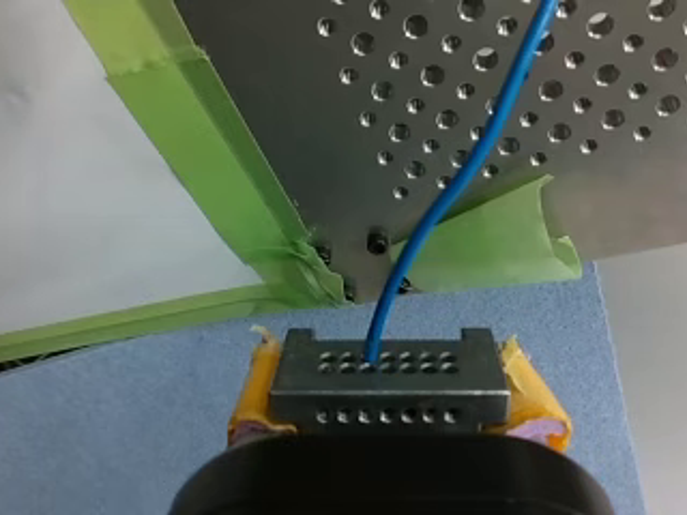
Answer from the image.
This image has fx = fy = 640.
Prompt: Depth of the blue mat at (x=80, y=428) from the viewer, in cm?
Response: 44.7 cm.

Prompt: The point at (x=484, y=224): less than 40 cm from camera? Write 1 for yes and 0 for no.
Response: 1

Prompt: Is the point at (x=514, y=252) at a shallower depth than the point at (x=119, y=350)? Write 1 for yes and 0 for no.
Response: 1

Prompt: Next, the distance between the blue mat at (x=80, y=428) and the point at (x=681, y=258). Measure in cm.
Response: 40.2 cm.

